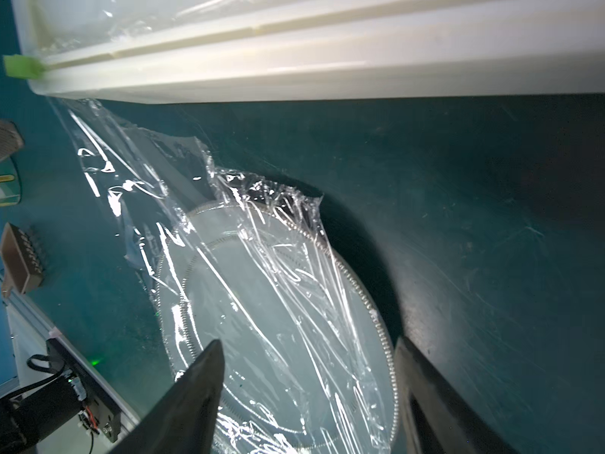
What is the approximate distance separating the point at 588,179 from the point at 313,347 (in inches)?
6.87

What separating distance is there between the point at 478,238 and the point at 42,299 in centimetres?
64.4

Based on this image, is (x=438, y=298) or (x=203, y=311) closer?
(x=438, y=298)

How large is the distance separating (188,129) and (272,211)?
0.11 meters

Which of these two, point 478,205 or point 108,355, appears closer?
point 478,205

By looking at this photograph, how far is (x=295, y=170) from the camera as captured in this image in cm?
17.4

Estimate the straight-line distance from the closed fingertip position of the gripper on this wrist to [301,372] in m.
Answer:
0.12

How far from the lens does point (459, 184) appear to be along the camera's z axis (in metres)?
0.13

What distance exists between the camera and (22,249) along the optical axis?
1.346 feet

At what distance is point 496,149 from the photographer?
124 millimetres

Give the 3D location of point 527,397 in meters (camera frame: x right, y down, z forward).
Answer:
(0.123, 0.087, 0.142)

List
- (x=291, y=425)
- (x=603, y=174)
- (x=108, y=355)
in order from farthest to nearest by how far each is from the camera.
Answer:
(x=108, y=355)
(x=291, y=425)
(x=603, y=174)

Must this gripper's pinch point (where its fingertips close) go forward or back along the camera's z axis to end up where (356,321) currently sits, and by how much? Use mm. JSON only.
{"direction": "forward", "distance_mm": 67}

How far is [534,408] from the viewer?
0.14 m

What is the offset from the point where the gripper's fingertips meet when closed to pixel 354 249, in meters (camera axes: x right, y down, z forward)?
(0.029, -0.034, 0.072)

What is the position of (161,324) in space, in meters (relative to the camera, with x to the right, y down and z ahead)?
(-0.149, 0.096, 0.271)

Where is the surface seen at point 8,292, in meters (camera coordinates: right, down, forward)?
(-0.582, 0.120, 0.506)

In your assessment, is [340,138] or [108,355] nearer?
[340,138]

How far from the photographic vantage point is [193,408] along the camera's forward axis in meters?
0.08

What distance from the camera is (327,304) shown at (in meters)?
0.17

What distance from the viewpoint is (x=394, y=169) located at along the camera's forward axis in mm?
147

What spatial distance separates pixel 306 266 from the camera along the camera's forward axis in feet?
0.57

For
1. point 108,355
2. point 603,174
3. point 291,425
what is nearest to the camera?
point 603,174

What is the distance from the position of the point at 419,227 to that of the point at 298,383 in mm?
147

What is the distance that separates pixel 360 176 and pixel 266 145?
0.07m

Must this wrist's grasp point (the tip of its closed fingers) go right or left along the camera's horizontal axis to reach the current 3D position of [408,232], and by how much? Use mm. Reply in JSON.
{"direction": "right", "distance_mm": 58}

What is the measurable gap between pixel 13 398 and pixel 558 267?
25.07 inches
